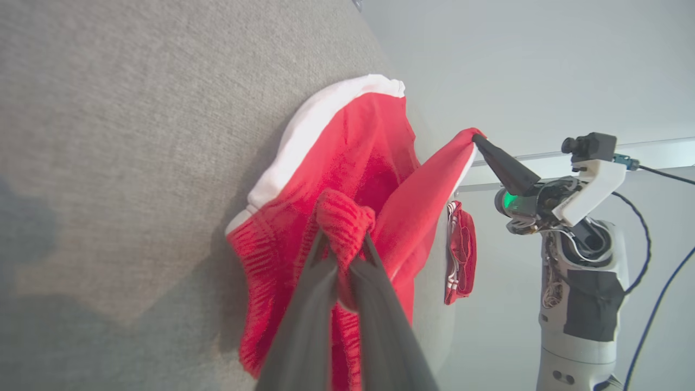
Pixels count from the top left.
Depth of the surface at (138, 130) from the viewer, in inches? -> Approx. 3.8 inches
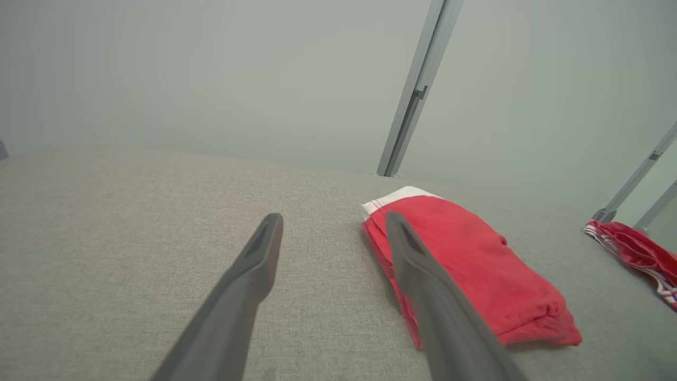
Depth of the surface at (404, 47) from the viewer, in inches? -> Approx. 23.9 inches
